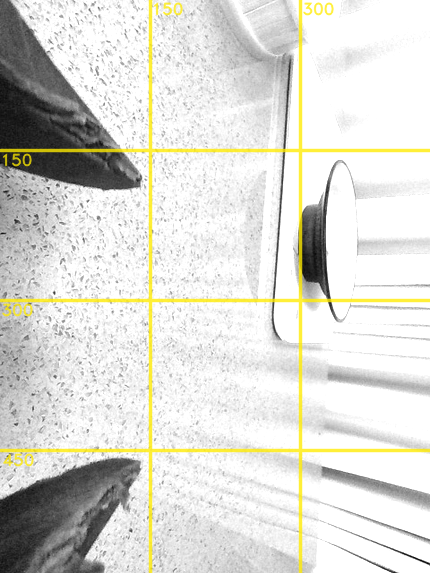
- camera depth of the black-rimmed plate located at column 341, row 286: 56 centimetres
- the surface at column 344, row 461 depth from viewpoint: 64 centimetres
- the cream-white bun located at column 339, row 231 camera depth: 48 centimetres
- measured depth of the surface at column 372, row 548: 59 centimetres
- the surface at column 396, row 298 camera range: 63 centimetres
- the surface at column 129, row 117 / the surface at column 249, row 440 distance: 31 centimetres
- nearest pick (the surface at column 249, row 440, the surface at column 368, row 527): the surface at column 249, row 440
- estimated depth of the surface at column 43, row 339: 16 centimetres
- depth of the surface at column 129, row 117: 21 centimetres
